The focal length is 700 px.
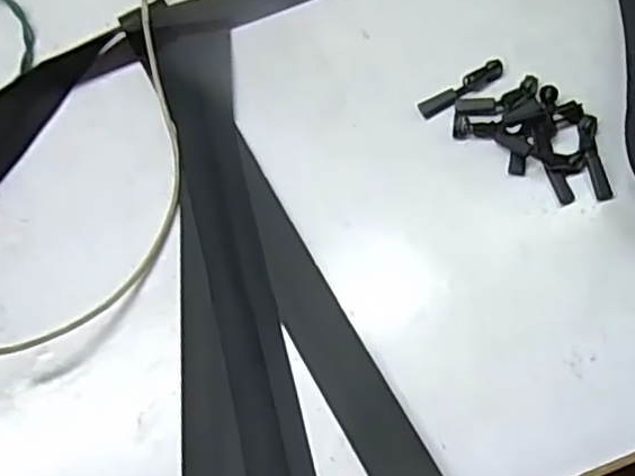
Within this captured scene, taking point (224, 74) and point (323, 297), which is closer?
point (323, 297)

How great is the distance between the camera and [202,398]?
1.200 ft

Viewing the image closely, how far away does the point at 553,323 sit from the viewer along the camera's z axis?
1.146 ft

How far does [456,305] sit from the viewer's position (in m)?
0.36

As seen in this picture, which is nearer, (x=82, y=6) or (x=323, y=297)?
(x=323, y=297)

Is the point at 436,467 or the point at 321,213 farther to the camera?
the point at 321,213

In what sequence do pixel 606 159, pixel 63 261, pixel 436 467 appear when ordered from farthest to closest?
1. pixel 63 261
2. pixel 606 159
3. pixel 436 467

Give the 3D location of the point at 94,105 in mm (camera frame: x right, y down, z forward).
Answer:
(-127, -78, 447)

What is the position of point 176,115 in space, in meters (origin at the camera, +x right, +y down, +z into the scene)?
(-0.078, -0.071, 0.428)

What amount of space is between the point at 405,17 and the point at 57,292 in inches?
9.98

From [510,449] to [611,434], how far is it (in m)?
0.05

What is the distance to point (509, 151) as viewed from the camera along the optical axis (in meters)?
0.39

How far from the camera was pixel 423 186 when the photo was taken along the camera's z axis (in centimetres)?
39.2

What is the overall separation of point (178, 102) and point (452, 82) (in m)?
0.16

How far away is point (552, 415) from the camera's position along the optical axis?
0.33 m

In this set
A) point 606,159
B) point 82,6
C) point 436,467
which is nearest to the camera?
point 436,467

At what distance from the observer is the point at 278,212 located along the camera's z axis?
39.9cm

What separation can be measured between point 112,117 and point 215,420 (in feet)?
0.63

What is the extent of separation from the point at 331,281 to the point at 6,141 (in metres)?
0.20

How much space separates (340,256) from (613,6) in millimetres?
230

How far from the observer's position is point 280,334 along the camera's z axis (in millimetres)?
374

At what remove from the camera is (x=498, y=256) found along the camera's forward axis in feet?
1.21

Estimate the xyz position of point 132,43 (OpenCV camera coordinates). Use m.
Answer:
(-0.109, -0.119, 0.459)
